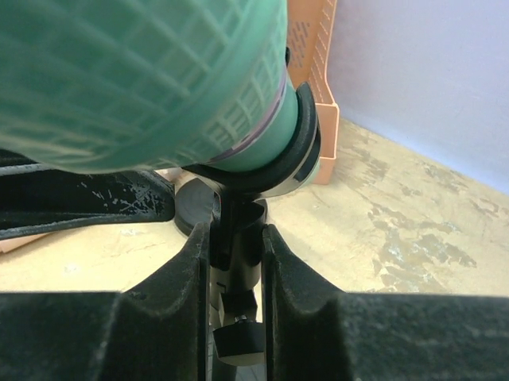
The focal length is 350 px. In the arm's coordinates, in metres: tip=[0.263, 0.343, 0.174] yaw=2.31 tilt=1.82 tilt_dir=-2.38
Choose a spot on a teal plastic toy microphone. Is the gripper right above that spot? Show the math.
Teal plastic toy microphone: at (163, 110)
Going straight down, the gripper lands: below the picture
Error right in the picture: about -0.018 m
Error up in the picture: about -0.051 m (measured in the arm's xy plane; from this camera angle, the point appears above the landing spot)
Picture right, in the arm's axes = (cos(yaw), sin(yaw)) = (cos(2.31), sin(2.31)) = (-0.674, 0.739)
Picture up, in the arm's axes = (-sin(yaw), cos(yaw)) = (-0.739, -0.674)
Move = error right * picture right + error up * picture up = -0.018 * (-0.674, 0.739) + (-0.051) * (-0.739, -0.674) = (0.050, 0.021) m
Target = tip + move = (0.263, 0.343) + (0.050, 0.021) = (0.313, 0.364) m
Distance to move = sqrt(0.050^2 + 0.021^2) = 0.054 m
Lined up (within 0.02 m)? 0.054 >= 0.02, so no
